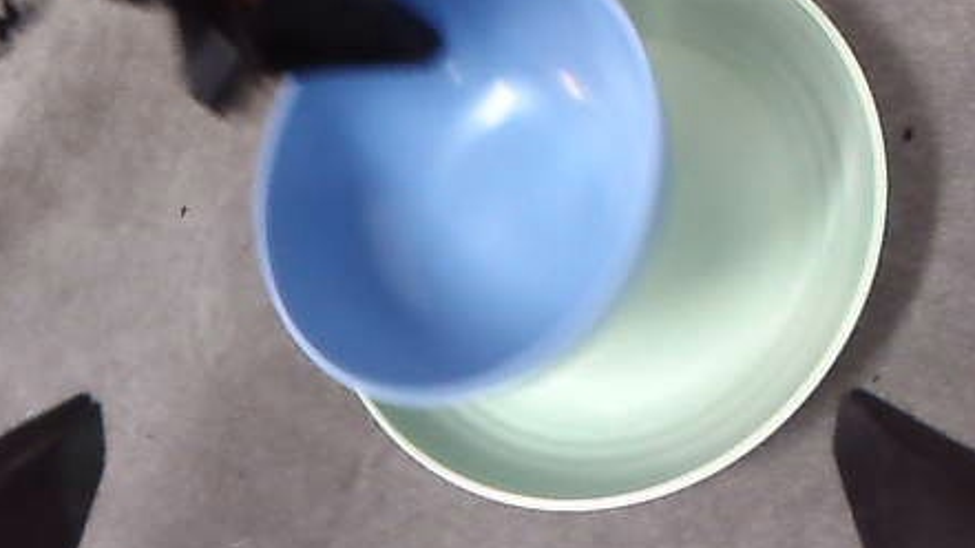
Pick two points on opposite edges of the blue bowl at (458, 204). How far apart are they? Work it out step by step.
Actual span ≈ 13.8 cm
Edges: (301, 344), (626, 19)
Span in pixels = √((626 − 301)² + (344 − 19)²) = 460 px
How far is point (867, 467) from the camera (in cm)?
11.3
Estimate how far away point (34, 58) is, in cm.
53.1
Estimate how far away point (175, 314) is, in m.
0.43
